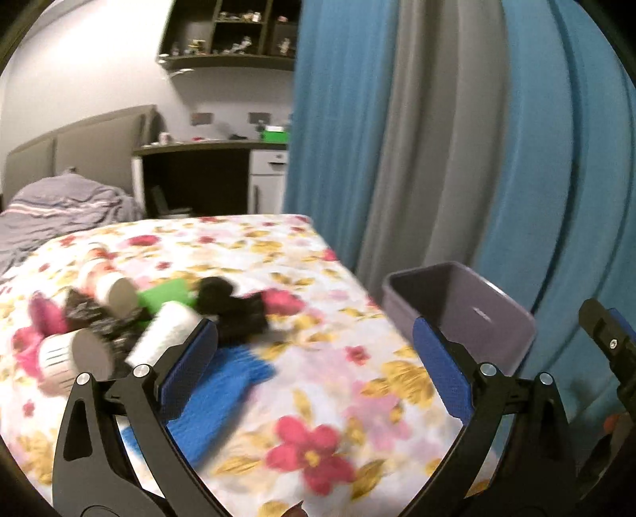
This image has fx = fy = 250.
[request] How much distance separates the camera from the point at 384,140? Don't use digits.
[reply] Five hundred six millimetres.
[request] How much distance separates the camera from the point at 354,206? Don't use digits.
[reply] Six hundred twenty-three millimetres.
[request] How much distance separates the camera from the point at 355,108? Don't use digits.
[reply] Six hundred three millimetres.
